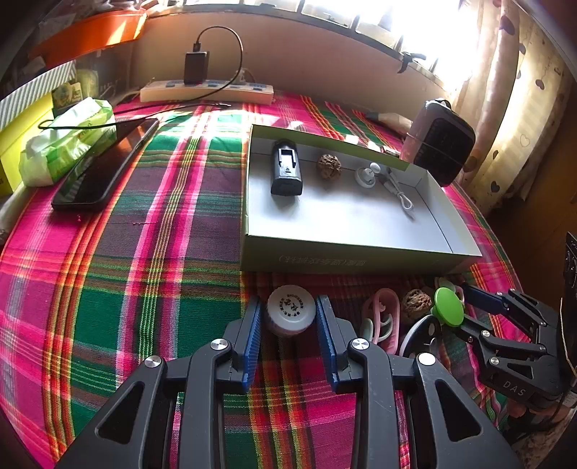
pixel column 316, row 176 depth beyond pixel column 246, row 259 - 0.094 m.
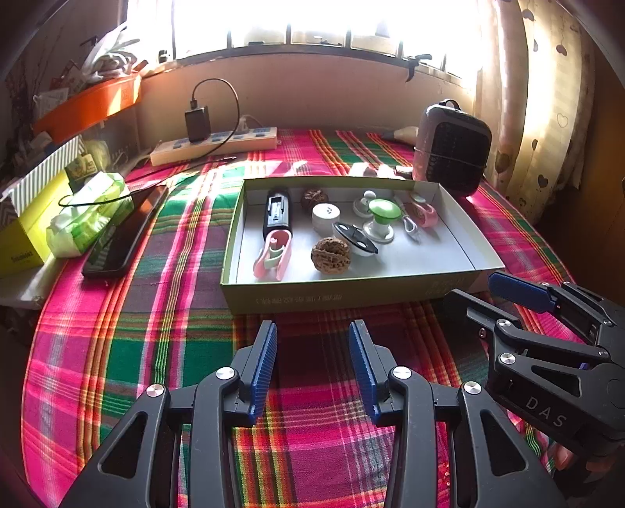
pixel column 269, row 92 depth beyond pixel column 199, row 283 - 0.260 m.
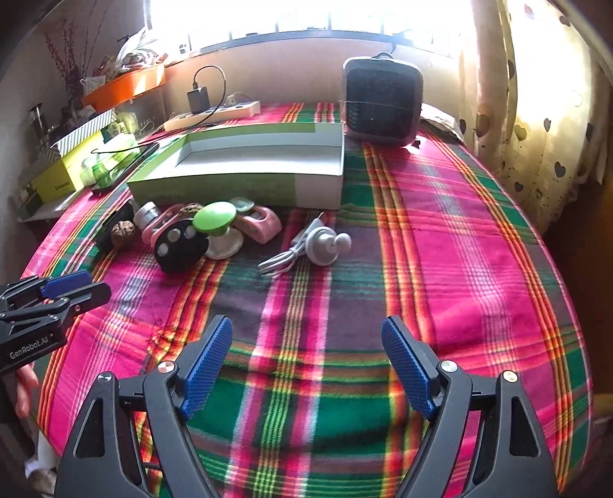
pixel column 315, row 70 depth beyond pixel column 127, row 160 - 0.116 m.
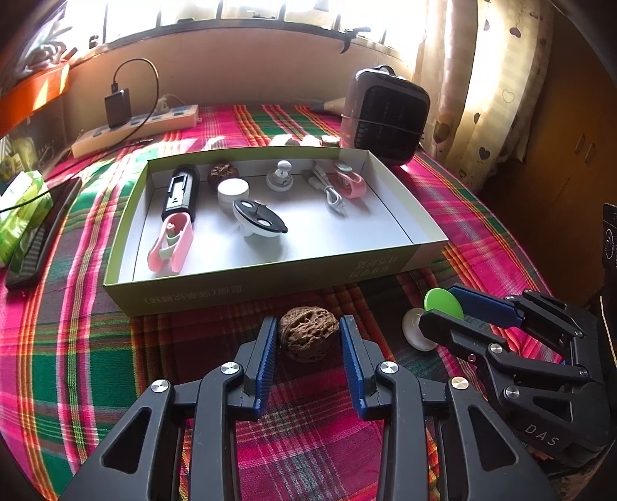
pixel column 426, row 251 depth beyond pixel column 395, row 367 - 0.093 m.
